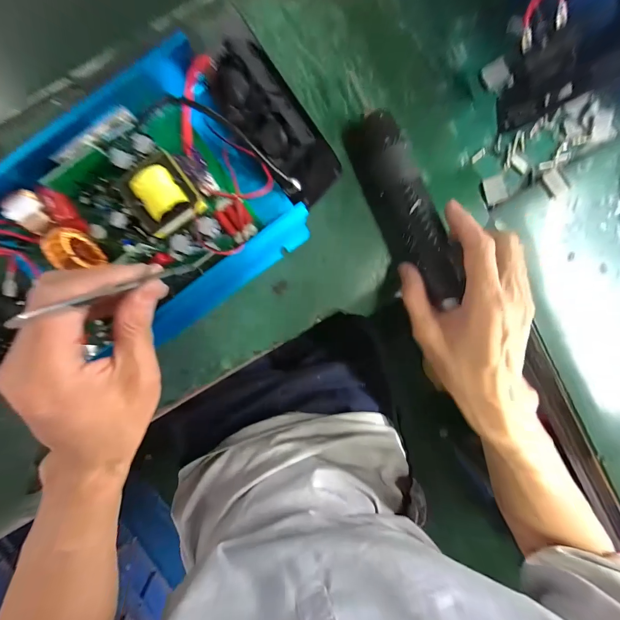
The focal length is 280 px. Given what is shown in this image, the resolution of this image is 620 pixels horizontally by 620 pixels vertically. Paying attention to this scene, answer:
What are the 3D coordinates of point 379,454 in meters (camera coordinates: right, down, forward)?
(0.095, 0.198, 0.386)

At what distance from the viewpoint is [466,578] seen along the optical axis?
218mm

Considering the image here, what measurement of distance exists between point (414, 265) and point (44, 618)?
36.2 centimetres

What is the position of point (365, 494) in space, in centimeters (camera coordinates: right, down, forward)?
(6.6, 21.8, 33.4)

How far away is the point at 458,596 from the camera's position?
0.207m

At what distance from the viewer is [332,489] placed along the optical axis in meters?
0.322

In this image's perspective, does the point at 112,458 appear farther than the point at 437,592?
No

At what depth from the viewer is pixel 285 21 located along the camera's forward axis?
0.237 metres

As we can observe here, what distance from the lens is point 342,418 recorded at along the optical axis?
1.366ft

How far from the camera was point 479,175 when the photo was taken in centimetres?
25.8

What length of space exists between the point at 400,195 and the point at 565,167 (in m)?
0.172

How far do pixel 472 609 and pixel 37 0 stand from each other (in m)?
1.386

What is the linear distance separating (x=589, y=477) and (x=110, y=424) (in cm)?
50.5

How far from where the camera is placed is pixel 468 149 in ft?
0.844

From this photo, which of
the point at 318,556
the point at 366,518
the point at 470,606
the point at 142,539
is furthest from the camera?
the point at 142,539

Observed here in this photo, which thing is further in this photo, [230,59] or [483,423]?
[483,423]

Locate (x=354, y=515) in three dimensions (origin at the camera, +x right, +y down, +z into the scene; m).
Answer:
(0.048, 0.222, 0.305)

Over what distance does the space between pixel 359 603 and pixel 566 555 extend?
0.182m

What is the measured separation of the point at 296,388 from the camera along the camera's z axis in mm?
443

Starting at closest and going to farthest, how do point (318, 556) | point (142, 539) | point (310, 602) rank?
point (310, 602) < point (318, 556) < point (142, 539)

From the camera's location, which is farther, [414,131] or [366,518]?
[366,518]

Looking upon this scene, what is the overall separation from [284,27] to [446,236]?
221 mm

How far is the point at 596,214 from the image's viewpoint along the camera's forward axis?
0.876ft
